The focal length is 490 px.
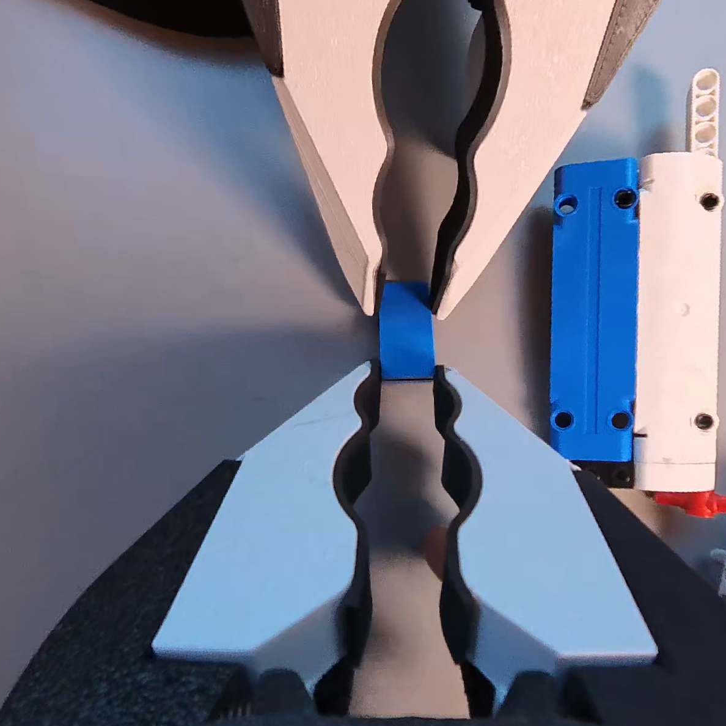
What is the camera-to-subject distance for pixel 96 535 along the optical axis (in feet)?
0.49

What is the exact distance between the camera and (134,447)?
0.508ft

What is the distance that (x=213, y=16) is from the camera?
172 mm

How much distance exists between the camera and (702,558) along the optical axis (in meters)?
0.14

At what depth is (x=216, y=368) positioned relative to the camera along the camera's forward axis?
0.519 feet

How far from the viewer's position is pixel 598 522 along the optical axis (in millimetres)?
76

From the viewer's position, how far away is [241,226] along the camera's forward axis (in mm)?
166
